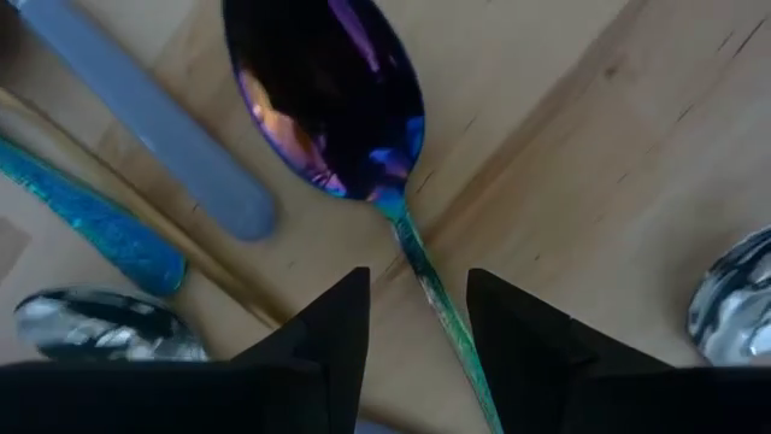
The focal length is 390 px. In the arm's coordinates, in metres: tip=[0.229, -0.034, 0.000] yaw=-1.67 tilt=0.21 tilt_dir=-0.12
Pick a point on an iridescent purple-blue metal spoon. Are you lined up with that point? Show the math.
Iridescent purple-blue metal spoon: pixel (349, 115)
Going straight down, the gripper lands at: (421, 278)
Offset right in the image ≈ -0.020 m
Offset up in the image ≈ 0.046 m
Image right, in the arm's axes = (cos(yaw), sin(yaw)) = (cos(-1.67), sin(-1.67)) = (-0.099, -0.995)
Image up, in the arm's axes = (-sin(yaw), cos(yaw)) = (0.995, -0.099)
Move = offset right * image right + offset up * image up = -0.020 * (-0.099, -0.995) + 0.046 * (0.995, -0.099) = (0.048, 0.015) m
New position = tip + move = (0.229, -0.034) + (0.048, 0.015) = (0.277, -0.019) m
Distance to move = sqrt(0.048^2 + 0.015^2) = 0.050 m
Lined up (within 0.02 m)? 0.050 >= 0.02, so no
